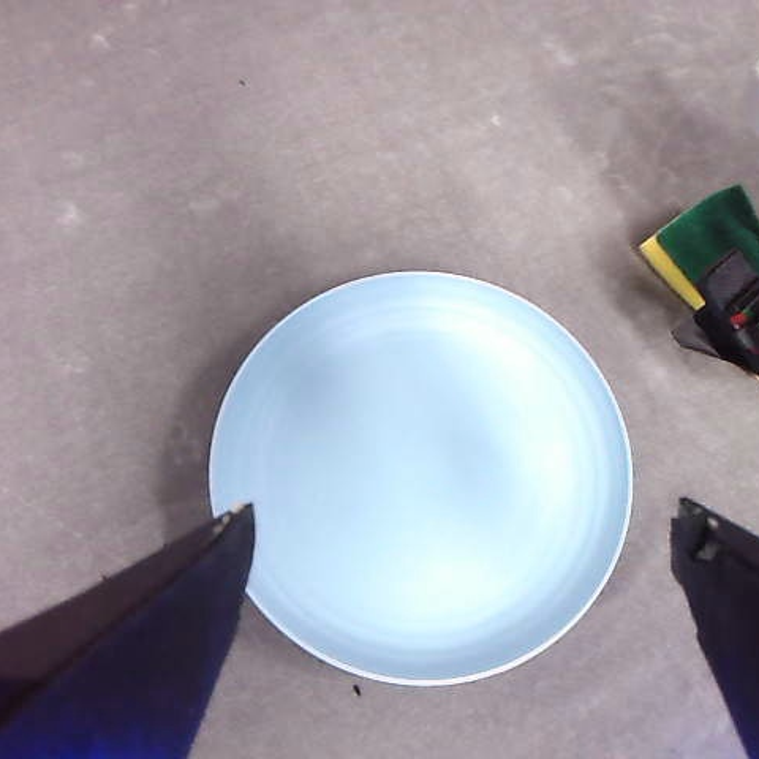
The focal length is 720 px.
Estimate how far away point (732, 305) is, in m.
0.34
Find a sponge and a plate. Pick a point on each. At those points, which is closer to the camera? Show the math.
Sponge: at (717, 237), depth ≈ 40.5 cm
Plate: at (464, 509), depth ≈ 36.0 cm
Comparison: 36.0 < 40.5
Closer to the camera: plate
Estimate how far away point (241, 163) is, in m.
0.43
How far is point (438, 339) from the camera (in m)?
0.39
